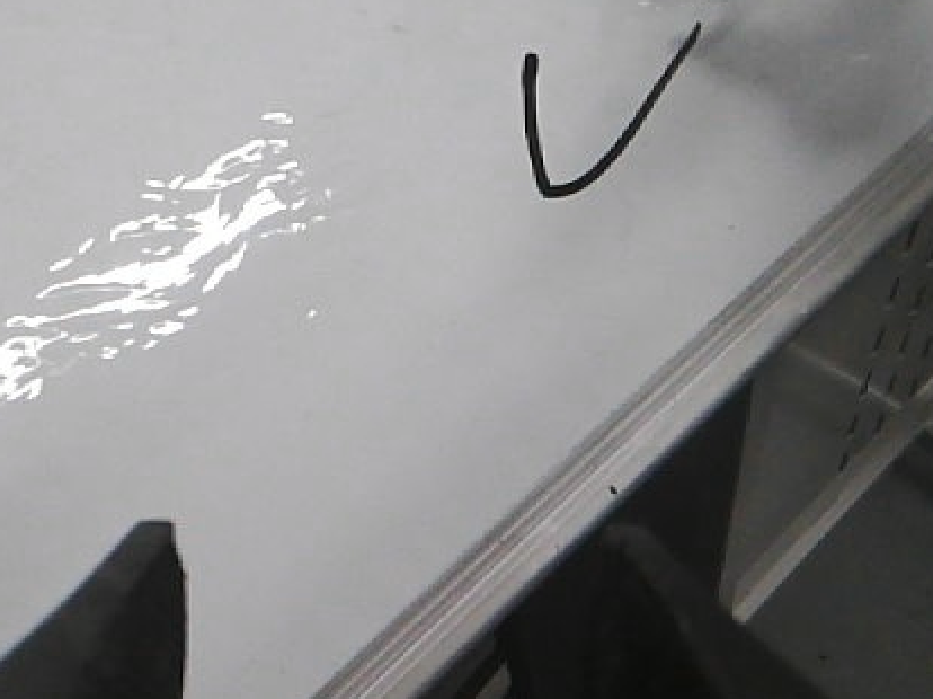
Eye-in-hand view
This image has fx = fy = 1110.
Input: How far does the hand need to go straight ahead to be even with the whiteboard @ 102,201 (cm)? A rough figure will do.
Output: 14 cm from the fingertips.
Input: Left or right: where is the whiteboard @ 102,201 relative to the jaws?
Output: The whiteboard @ 102,201? left.
